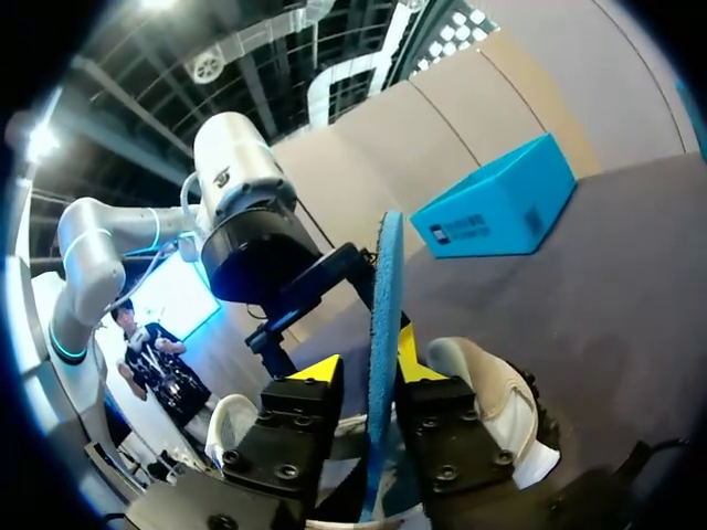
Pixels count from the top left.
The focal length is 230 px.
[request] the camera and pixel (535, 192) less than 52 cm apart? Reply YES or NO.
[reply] YES
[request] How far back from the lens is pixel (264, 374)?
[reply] around 172.0 cm
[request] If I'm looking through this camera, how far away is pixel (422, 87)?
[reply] around 152.1 cm
